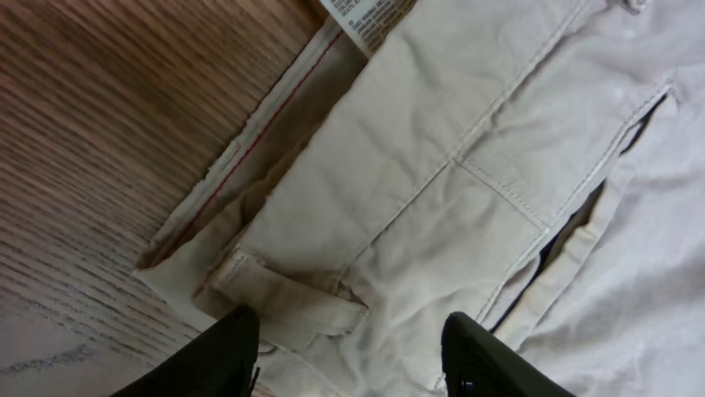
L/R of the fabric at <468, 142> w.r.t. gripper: right
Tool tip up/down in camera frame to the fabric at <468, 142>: up
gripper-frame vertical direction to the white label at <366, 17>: up
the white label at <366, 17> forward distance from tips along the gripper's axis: 1.9 inches
